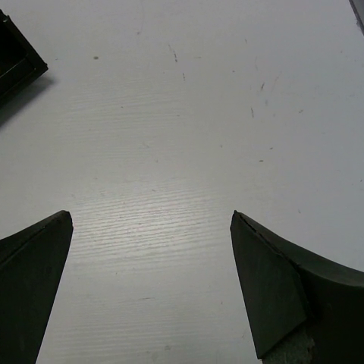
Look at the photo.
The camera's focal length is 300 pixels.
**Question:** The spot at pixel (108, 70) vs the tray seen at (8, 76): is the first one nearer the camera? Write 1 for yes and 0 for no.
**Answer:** 0

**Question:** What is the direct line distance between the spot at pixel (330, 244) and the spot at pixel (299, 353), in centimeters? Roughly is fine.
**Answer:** About 29 cm.

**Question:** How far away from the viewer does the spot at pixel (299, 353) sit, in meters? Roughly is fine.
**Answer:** Its depth is about 0.08 m.

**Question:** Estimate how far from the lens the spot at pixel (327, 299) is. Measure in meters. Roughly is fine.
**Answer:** Approximately 0.06 m.

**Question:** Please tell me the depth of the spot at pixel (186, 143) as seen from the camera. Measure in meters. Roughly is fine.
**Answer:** It's 0.37 m away.

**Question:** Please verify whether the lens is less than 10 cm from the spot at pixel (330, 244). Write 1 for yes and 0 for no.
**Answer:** 0

